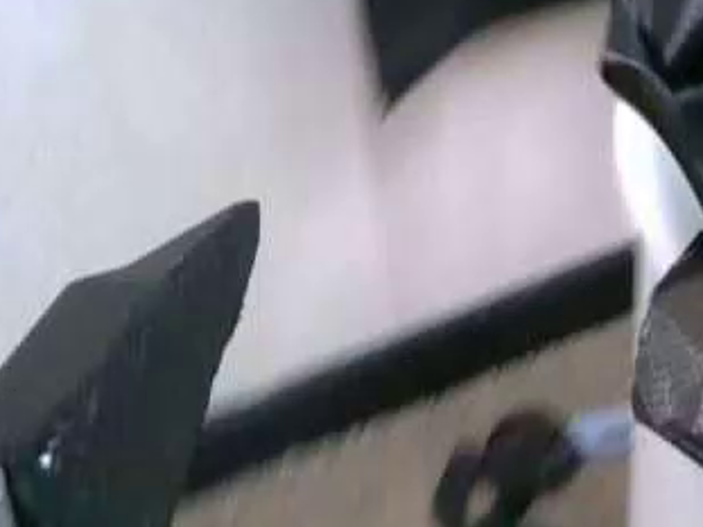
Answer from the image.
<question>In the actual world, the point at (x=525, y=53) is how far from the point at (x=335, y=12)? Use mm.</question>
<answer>About 126 mm</answer>
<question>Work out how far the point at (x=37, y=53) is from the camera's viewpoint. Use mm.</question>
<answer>About 374 mm</answer>
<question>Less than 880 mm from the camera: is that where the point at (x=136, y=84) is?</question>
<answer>Yes</answer>
